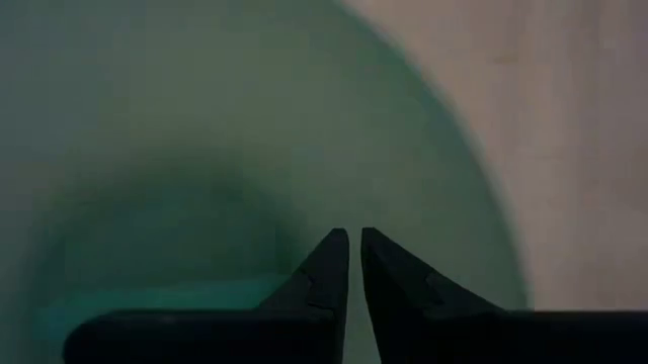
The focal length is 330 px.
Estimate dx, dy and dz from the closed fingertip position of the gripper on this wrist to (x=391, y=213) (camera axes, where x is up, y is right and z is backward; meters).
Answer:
(0.007, 0.016, -0.025)

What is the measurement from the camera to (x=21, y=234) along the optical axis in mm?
110

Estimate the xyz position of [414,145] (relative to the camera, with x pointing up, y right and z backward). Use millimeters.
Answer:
(17, 38, -142)

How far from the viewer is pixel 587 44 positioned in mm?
169

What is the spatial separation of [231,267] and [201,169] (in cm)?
3.8

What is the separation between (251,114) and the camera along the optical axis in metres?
0.131

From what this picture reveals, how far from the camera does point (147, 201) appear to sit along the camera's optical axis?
119 mm

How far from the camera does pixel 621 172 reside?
159 mm

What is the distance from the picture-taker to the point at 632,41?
174mm

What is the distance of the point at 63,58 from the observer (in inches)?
4.76

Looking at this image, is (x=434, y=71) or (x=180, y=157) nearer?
(x=180, y=157)

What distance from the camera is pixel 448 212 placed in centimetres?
13.9

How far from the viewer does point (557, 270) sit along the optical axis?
0.144m

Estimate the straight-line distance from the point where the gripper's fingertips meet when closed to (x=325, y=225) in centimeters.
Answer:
2.2

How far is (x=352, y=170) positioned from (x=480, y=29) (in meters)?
0.097

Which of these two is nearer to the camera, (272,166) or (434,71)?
(272,166)

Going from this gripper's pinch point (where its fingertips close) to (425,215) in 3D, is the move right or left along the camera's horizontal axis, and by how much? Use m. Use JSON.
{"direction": "right", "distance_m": 0.031}

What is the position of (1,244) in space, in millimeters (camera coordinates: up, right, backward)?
(-20, -108, -108)

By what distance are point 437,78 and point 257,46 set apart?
8.1 cm

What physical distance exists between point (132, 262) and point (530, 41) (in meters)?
0.202

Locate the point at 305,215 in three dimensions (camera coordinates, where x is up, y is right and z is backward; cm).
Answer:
(-1.2, -0.8, -12.8)

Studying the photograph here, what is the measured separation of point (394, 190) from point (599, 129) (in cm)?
11.4

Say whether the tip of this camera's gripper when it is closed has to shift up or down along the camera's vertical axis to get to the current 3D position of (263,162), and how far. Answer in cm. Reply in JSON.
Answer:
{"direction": "up", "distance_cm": 2.8}

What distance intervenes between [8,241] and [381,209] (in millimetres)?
131
